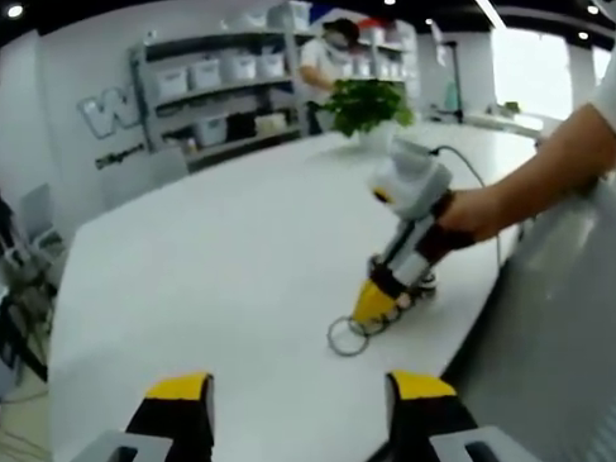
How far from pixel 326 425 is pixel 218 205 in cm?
61.8

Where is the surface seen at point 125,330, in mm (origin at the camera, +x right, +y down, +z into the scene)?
(-267, 143, 309)

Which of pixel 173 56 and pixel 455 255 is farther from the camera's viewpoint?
pixel 173 56

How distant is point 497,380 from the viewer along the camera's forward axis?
192 mm

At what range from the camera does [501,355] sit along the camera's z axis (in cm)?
21.6

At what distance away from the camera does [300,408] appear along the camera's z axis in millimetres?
207

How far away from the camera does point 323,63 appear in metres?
1.591

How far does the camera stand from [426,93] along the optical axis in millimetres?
4336

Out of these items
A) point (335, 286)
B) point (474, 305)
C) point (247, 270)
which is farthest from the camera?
point (247, 270)

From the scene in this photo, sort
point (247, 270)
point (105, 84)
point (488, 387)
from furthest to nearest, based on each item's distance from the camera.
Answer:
point (105, 84) > point (247, 270) > point (488, 387)

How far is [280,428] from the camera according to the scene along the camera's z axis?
0.189 metres

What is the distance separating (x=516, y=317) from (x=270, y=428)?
1.024 feet

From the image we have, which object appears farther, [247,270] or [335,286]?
[247,270]

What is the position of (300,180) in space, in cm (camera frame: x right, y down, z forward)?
(-2.1, -14.9, 78.2)

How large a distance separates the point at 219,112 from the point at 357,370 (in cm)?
286.7

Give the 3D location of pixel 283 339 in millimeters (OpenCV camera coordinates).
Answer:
(-26, 122, 284)

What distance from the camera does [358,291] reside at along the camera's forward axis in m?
0.339

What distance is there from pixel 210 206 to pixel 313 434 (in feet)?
2.064

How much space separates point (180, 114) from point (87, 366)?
8.632 ft

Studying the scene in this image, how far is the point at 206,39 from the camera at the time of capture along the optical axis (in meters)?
1.817

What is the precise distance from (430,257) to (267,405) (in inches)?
8.41

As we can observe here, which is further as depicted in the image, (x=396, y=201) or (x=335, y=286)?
(x=335, y=286)

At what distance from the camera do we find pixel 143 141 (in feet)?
7.074
